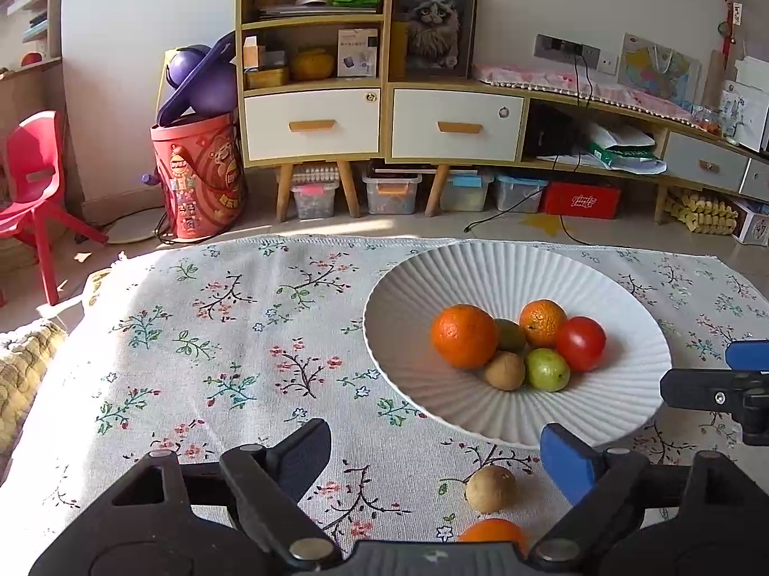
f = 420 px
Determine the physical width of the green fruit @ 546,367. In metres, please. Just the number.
0.028
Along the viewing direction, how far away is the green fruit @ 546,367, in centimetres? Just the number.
25.3
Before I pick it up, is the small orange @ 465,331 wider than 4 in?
No
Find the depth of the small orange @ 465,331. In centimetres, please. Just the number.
24.4
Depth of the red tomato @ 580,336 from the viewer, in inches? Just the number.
10.1
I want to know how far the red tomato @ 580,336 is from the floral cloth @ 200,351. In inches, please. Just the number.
10.3
